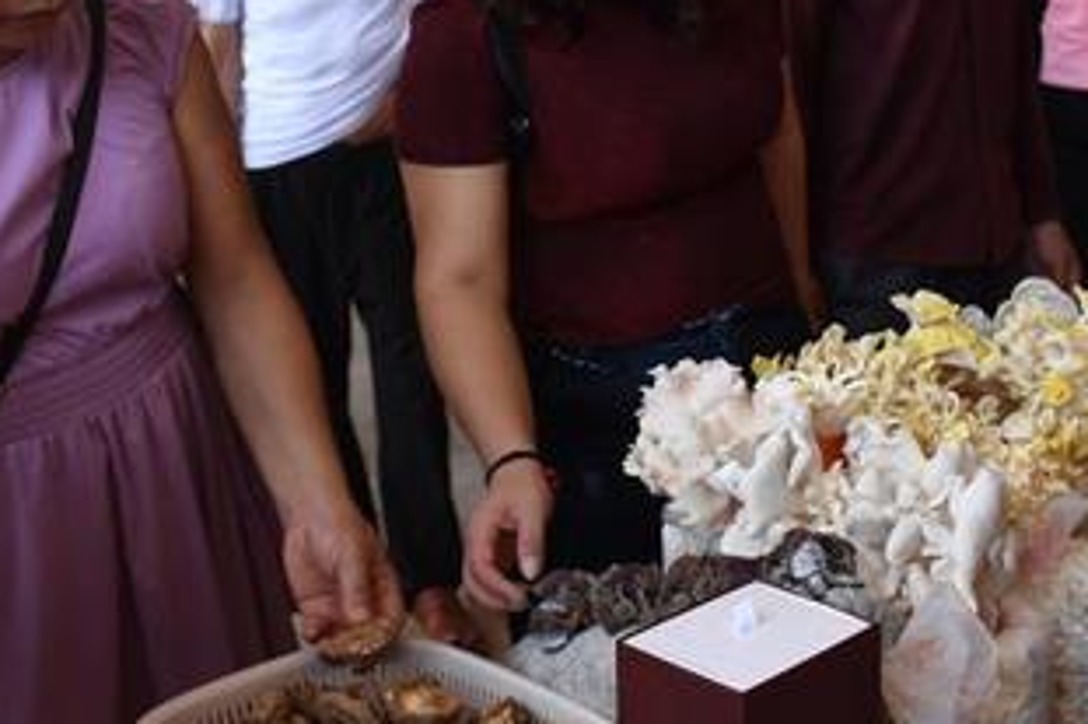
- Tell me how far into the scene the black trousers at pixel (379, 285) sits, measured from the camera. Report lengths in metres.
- The depth at the black trousers at pixel (379, 285) is 3.47 m.
